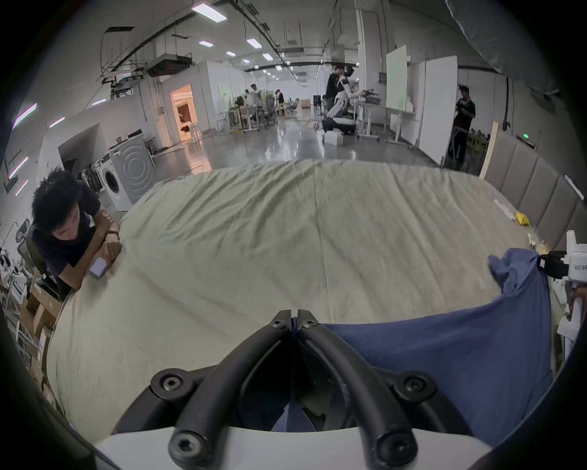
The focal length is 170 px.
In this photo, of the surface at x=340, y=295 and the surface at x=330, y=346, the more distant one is the surface at x=340, y=295.
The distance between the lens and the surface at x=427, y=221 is 37.0 cm.
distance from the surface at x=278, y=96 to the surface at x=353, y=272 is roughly 681.9 cm
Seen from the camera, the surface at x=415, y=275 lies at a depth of 26.6 cm.
